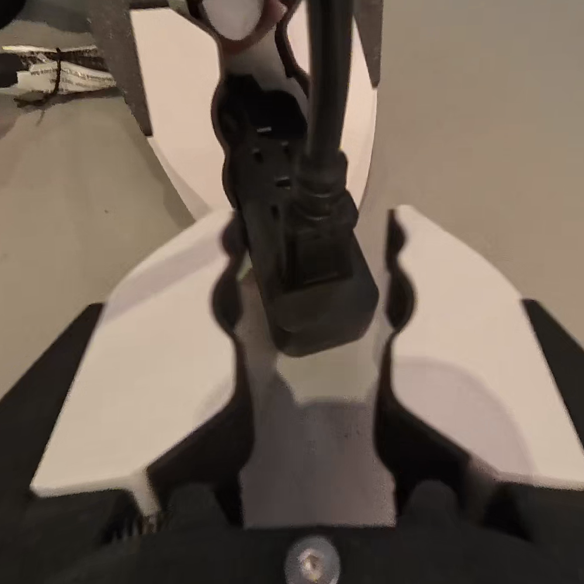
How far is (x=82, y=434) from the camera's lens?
0.073 meters

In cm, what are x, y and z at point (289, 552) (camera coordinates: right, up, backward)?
(0.0, -2.8, -5.5)

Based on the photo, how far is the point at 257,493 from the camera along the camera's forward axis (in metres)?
0.157

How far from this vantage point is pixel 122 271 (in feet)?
0.631

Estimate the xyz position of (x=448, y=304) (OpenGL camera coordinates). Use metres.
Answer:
(0.031, -0.002, -0.091)

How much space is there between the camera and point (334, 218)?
0.139 m

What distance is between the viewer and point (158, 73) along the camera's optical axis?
0.154 meters

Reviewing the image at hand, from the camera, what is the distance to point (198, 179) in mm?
169

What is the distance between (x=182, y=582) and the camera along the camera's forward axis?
54 mm

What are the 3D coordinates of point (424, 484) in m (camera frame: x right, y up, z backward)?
(0.017, -0.024, -0.063)

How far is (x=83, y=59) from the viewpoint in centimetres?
23.0

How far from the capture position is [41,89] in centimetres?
23.0
